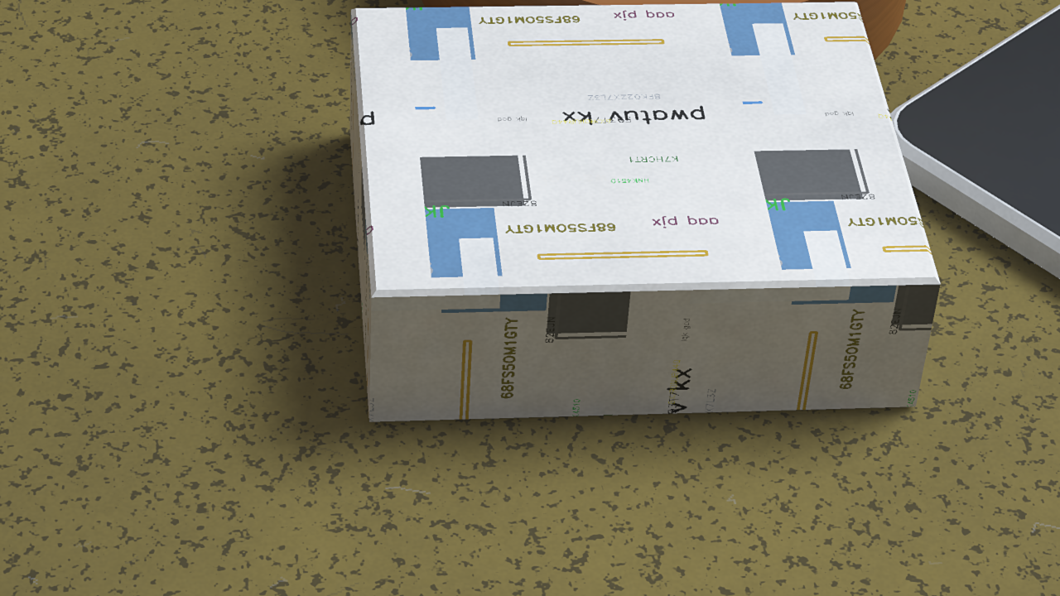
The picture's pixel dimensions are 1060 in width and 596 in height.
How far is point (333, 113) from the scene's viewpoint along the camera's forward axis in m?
0.50

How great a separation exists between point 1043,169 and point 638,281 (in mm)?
95

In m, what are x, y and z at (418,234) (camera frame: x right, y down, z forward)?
(-0.017, -0.010, 0.435)

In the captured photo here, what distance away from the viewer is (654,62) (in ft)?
1.54

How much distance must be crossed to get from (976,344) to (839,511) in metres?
0.05

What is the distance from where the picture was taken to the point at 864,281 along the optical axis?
0.43m

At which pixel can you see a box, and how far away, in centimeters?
(631, 213), 44.1 centimeters

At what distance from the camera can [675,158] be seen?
452 mm

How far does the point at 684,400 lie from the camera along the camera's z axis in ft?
1.46

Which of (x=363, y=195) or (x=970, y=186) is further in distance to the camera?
(x=970, y=186)

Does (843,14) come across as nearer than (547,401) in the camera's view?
No

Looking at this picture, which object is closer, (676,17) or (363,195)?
(363,195)

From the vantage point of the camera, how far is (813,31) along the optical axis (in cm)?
47.9

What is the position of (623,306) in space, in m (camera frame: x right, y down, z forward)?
(0.014, 0.001, 0.430)

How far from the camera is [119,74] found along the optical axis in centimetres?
50.7

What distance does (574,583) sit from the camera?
42.0 centimetres

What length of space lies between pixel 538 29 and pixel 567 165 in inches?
1.45

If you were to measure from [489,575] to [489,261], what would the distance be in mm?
49
